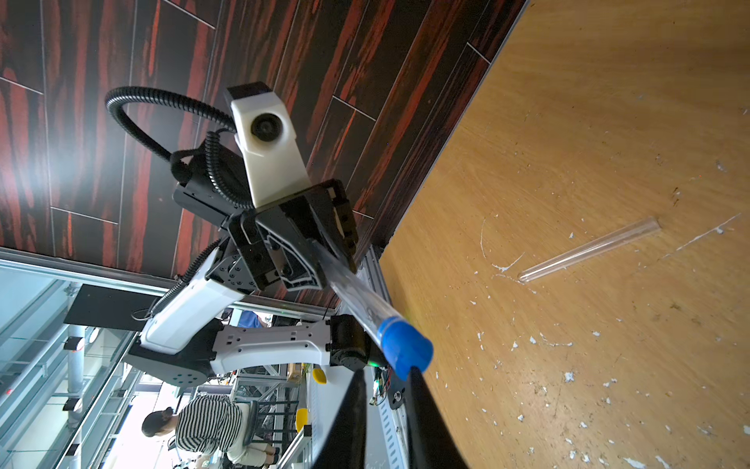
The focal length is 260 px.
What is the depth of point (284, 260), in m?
0.215
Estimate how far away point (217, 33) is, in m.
0.495
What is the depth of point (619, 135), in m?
0.307
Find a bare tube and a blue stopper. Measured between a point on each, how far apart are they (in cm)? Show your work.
Bare tube: at (647, 227), depth ≈ 26.3 cm
Blue stopper: at (407, 347), depth ≈ 11.2 cm
Difference in the image plane ≈ 26.1 cm
Depth difference = 26.3 - 11.2 = 15.1 cm
Straight-line distance = √(difference in the image plane² + depth difference²) = √(26.1² + 15.1²) = 30.2 cm
